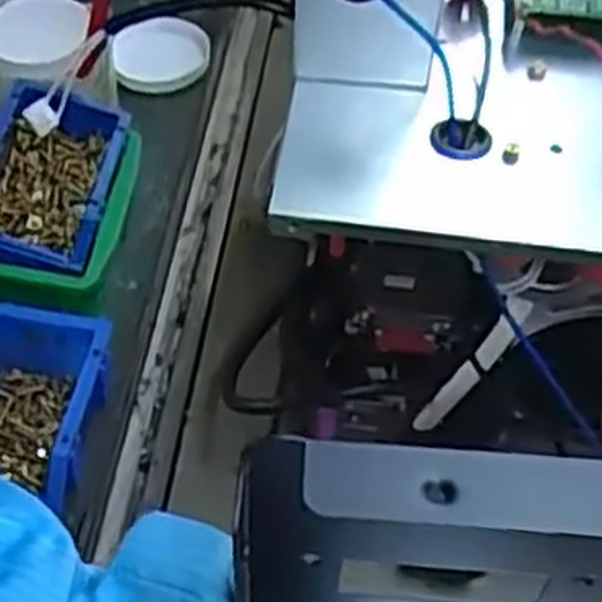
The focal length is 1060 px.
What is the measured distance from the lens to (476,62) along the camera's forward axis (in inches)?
25.26

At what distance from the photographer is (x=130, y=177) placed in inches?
34.23

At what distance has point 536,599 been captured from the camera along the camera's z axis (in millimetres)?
295

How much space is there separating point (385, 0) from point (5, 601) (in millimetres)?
348

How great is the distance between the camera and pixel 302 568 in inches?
11.56

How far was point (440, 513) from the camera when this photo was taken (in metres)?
0.23

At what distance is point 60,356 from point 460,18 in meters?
0.37

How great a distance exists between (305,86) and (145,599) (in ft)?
1.14

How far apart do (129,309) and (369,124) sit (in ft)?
1.16

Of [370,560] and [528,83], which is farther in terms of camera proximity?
[528,83]

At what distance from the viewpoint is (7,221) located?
0.81 metres

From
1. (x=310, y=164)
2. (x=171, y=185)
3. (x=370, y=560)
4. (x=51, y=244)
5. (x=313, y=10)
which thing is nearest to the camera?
(x=370, y=560)

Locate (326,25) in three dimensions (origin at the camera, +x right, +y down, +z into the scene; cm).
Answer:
(1.2, -13.8, 54.7)

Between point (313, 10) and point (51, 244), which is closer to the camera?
point (313, 10)

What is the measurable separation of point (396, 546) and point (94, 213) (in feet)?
1.83

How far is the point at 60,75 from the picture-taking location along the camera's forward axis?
846 millimetres

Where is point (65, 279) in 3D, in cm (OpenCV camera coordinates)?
(-17.9, -1.6, 79.1)

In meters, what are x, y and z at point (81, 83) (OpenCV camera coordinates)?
(-0.180, -0.178, 0.865)

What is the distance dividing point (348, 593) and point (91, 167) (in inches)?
24.93

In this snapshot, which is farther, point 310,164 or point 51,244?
point 51,244

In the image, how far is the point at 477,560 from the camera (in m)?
0.28

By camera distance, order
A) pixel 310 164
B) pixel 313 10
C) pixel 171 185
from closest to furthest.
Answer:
pixel 313 10
pixel 310 164
pixel 171 185

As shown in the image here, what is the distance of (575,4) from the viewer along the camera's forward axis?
604 mm
